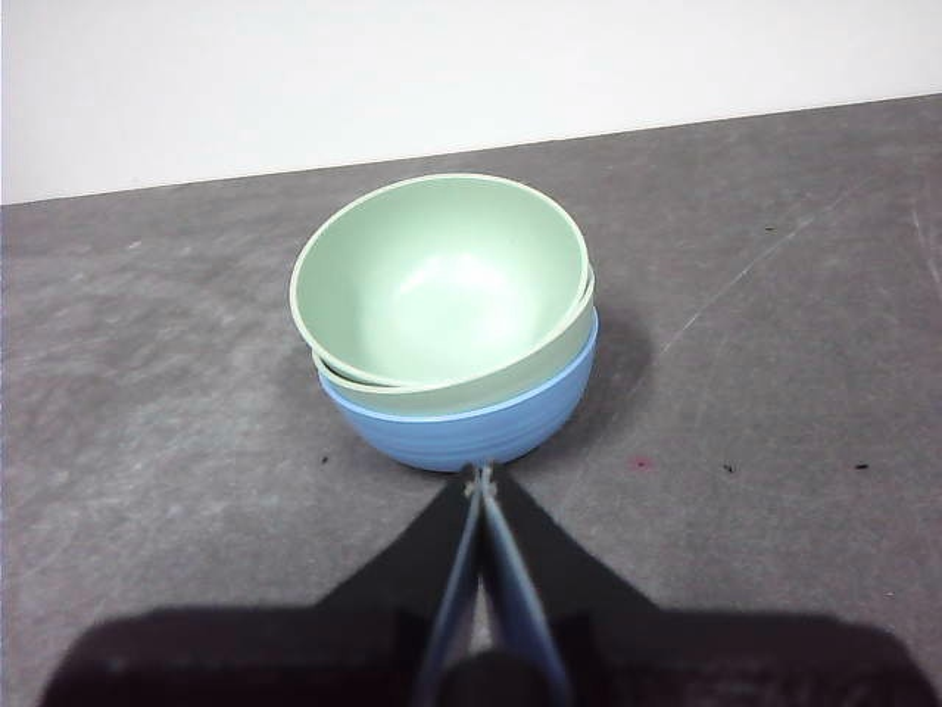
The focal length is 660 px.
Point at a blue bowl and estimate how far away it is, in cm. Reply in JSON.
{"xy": [495, 433], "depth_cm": 27.7}
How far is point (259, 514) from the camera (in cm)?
31.8
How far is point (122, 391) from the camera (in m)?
0.43
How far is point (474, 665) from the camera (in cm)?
9.8
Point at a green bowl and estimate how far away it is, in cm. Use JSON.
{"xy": [436, 280], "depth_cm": 36.2}
